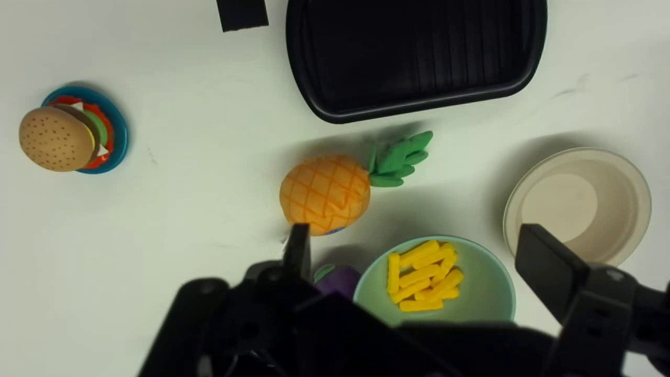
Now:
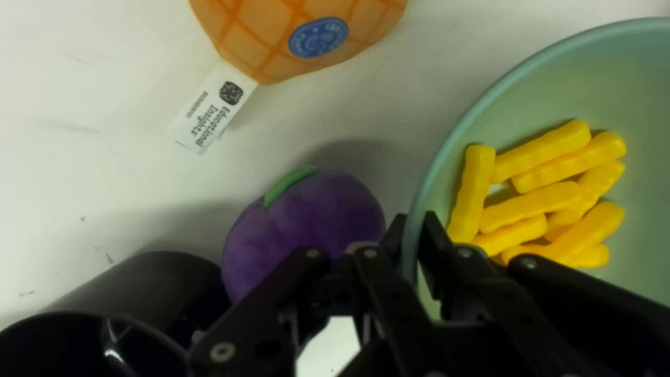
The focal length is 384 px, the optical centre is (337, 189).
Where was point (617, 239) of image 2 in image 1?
[472, 286]
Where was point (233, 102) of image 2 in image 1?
hidden
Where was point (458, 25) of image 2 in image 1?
[396, 194]
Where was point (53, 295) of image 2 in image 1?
hidden
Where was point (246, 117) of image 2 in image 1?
hidden
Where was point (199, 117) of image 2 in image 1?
hidden
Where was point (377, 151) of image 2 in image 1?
[363, 248]
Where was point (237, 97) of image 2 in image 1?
hidden
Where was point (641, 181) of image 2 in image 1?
[477, 263]
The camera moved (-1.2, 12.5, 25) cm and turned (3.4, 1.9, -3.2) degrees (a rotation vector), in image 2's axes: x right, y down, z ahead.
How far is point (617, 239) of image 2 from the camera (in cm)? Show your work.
Same point in image 1: (472, 286)
Lens distortion: small
Without the rotation = (472, 286) rotated by (-3.4, -1.9, 3.2) degrees = (454, 317)
Shift in x = 454 - 617 = -163 px
Pixels from centre = 454 - 337 = 117 px
Depth = (focal length * move right - pixels from centre * move ahead) / shift = (384 * (-1.2) - 117 * 25) / (-163) = (-460.8 - 2925) / (-163) = -3385.8 / (-163) = 20.8 cm
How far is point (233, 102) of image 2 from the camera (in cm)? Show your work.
Same point in image 1: hidden, so can't triangulate
Depth by eye: about 18.0 cm
